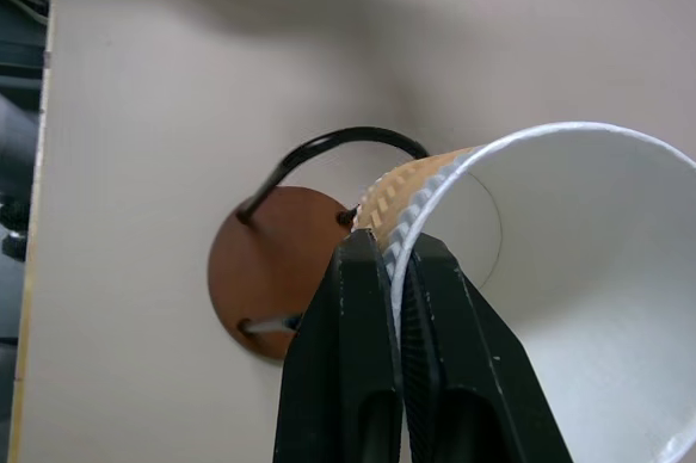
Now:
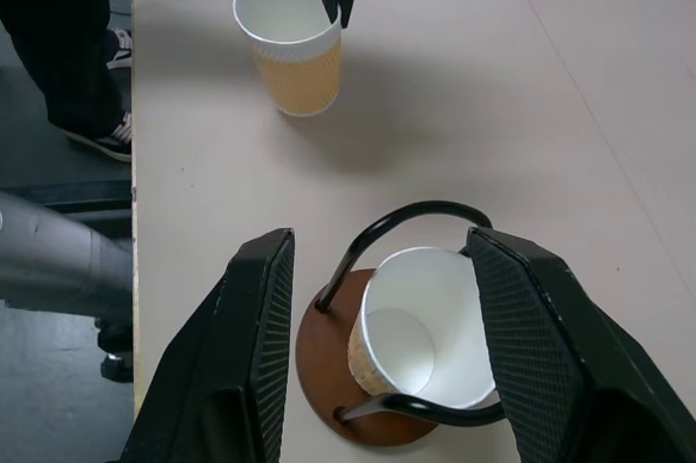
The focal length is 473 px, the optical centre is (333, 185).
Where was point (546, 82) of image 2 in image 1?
[513, 31]
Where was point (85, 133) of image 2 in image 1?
out of view
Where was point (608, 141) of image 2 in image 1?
[557, 103]
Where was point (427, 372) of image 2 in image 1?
hidden
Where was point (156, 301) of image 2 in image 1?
[61, 184]
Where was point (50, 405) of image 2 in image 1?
out of view
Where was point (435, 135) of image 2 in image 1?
[392, 61]
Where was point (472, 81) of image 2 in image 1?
[441, 12]
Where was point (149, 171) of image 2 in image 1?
[70, 37]
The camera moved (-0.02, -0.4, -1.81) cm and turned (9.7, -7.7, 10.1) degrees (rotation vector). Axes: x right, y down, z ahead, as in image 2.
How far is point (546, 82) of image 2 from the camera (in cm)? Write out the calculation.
Match in image 1: (513, 31)
Lens distortion: small
Corrected for the turn = (513, 31) rotated by (-9.7, 7.7, -10.1) degrees = (555, 75)
Parallax in x = 555 - 546 = 9 px, too small to triangulate
Depth by eye ≈ 42.6 cm
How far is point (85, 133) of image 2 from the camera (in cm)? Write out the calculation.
Match in image 1: out of view, so can't triangulate
Depth by eye ≈ 106.0 cm
